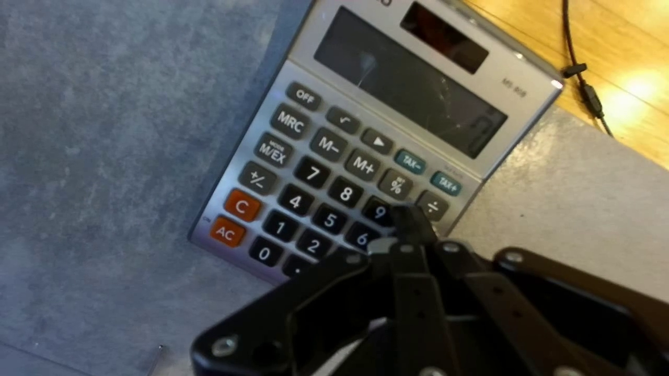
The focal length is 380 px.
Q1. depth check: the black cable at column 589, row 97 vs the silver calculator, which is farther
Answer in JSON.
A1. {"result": "black cable"}

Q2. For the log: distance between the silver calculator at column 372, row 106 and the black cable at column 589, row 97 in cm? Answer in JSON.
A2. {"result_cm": 109}

